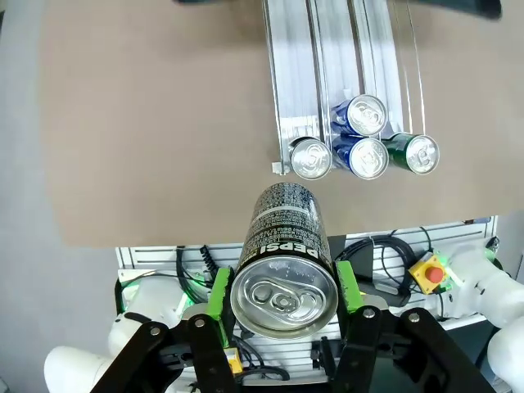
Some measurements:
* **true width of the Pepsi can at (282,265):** 4.3 cm
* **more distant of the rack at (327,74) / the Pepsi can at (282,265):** the rack
